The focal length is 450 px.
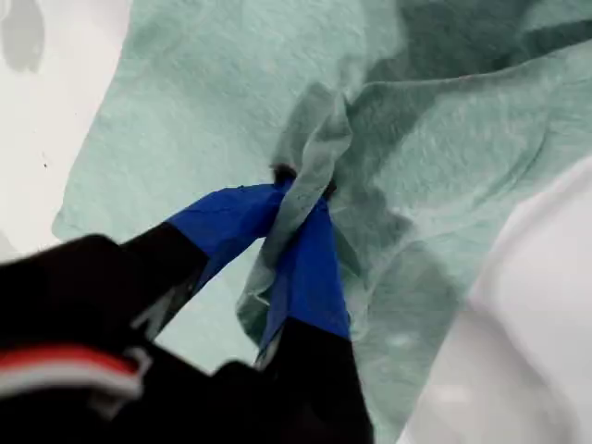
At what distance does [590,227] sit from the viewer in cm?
18.2

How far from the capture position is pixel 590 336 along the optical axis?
19.1 centimetres

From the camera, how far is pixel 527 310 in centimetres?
20.0

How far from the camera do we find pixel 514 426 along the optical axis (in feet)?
0.70

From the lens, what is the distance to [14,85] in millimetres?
349

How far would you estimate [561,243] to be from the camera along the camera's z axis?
18.9 centimetres

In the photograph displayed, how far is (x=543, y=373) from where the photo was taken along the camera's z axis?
20.3 centimetres

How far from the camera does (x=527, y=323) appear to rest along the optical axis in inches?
7.93

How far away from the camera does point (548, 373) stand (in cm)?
20.2
